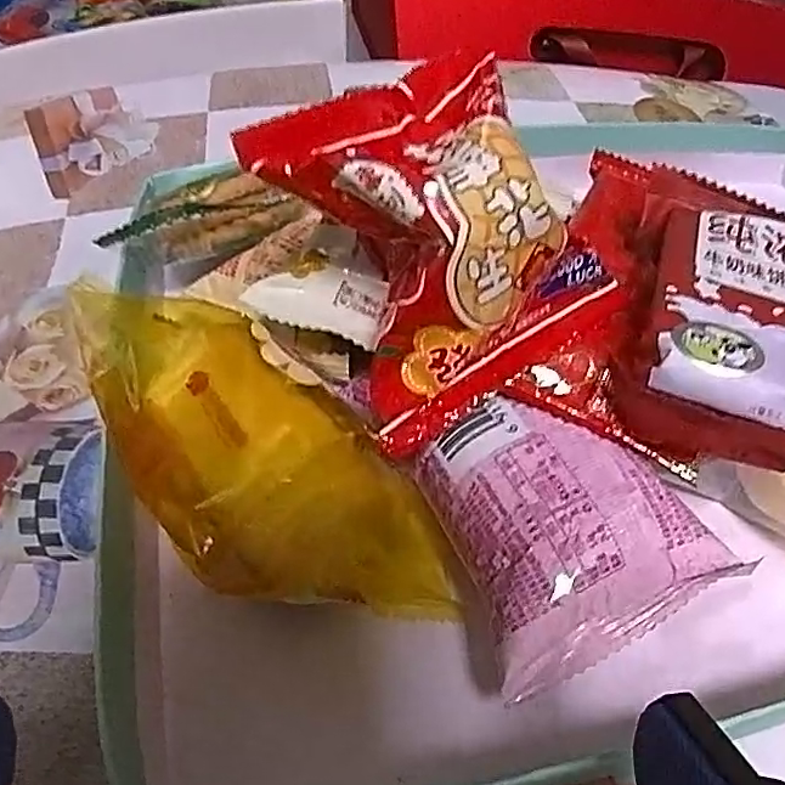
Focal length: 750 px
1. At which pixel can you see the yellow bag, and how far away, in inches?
(269,470), 6.4 inches
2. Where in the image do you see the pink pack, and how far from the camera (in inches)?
(559,542), 5.9 inches
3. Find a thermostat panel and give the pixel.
can't see any thermostat panel
